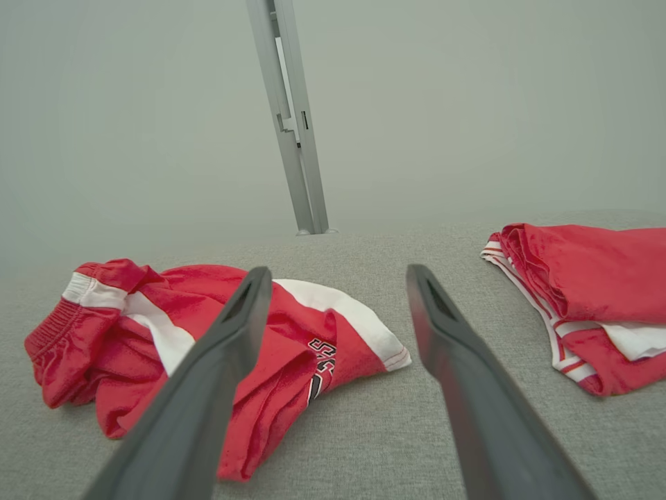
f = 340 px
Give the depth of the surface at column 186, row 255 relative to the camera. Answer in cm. 48.0
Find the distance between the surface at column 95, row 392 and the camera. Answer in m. 0.255
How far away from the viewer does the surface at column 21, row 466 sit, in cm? 22.2
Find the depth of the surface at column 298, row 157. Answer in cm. 73.5
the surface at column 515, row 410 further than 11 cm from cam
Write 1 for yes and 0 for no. 0
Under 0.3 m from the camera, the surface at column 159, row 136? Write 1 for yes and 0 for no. 0
